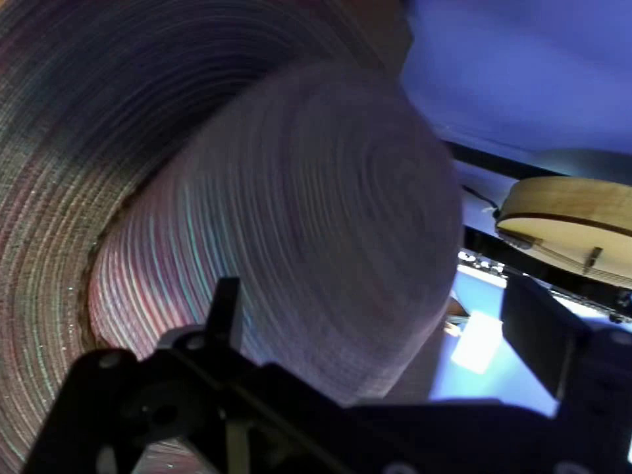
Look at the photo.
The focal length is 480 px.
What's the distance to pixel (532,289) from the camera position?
152mm
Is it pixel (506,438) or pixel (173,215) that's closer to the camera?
pixel (506,438)
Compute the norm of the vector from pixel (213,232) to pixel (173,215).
15mm
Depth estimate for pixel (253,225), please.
166mm
